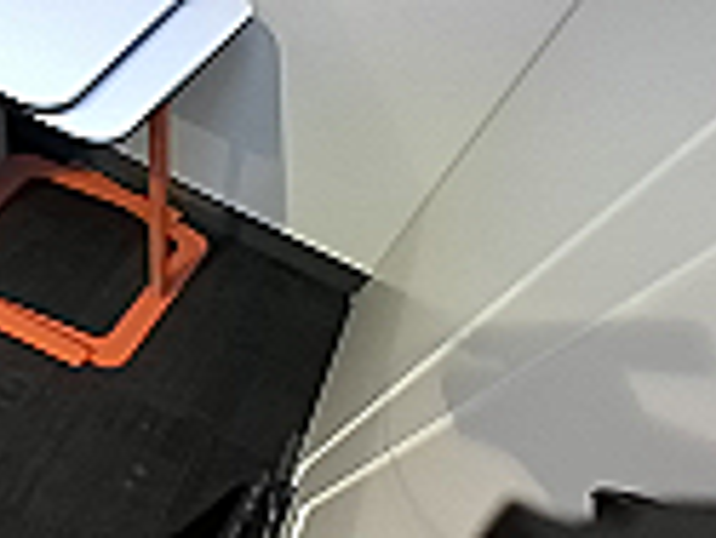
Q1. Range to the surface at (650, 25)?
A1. About 521 millimeters.

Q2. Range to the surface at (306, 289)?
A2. About 1348 millimeters.

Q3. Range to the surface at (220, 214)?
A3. About 1291 millimeters.

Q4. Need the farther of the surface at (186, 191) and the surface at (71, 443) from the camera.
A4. The surface at (186, 191).

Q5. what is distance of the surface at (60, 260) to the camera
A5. About 1109 millimeters.

